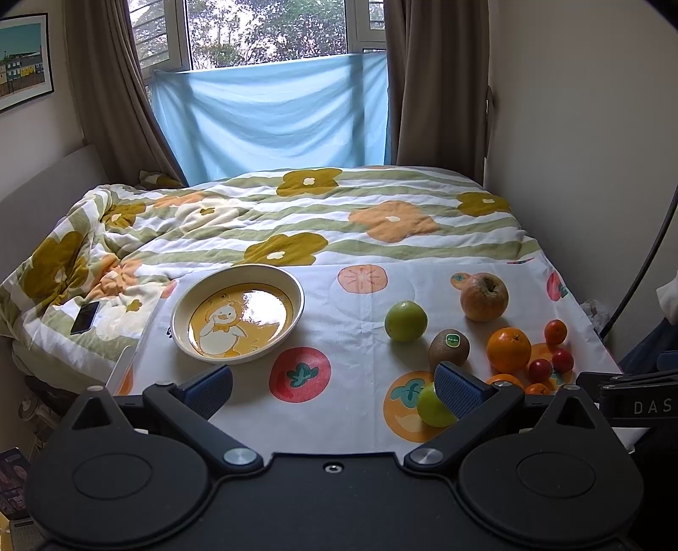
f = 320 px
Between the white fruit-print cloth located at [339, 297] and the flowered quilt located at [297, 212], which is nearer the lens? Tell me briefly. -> Pretty sure it's the white fruit-print cloth.
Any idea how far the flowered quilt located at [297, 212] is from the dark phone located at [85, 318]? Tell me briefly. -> Roughly 814 millimetres in a straight line.
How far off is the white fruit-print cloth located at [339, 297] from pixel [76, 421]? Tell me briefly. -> Just about 436 millimetres.
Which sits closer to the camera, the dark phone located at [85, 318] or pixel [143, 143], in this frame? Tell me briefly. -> It's the dark phone located at [85, 318].
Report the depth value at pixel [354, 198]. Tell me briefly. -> Pixel [354, 198] sits about 1173 millimetres away.
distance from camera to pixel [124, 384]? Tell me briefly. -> I'd estimate 355 millimetres.
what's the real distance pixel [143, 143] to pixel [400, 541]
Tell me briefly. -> About 1971 millimetres.
